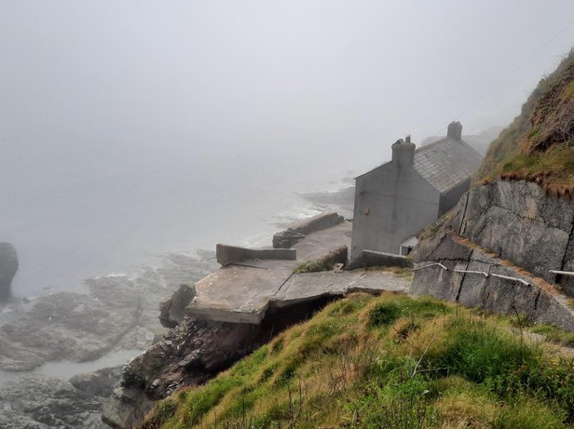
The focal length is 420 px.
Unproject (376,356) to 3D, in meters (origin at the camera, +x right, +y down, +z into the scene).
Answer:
(1.12, 1.77, 5.02)

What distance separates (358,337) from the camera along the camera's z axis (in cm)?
636

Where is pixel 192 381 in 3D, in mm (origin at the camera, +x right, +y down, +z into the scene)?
(-2466, 4379, 10788)

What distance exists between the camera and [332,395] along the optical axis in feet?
14.9

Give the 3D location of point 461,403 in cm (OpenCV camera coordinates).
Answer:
(151, 163, 343)

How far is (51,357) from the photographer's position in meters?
28.8

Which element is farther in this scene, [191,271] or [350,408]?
[191,271]

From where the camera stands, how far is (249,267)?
14705 millimetres

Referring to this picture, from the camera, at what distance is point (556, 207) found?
636cm

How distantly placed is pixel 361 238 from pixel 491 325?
16565 millimetres

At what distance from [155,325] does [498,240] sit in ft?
100

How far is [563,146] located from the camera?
7.19 metres

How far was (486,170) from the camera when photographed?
17208 mm

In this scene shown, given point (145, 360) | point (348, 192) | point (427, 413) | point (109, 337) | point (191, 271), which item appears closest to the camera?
point (427, 413)

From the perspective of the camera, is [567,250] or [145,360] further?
[145,360]

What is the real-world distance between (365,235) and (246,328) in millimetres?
11130

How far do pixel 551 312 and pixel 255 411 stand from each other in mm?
4555

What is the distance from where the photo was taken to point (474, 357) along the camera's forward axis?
4212 millimetres

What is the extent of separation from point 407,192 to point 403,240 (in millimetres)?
2416

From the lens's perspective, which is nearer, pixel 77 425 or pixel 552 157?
pixel 552 157

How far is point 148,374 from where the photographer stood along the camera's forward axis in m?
11.5

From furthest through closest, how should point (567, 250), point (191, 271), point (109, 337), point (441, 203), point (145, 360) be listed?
point (191, 271) → point (109, 337) → point (441, 203) → point (145, 360) → point (567, 250)

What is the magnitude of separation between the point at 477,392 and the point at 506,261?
4468mm
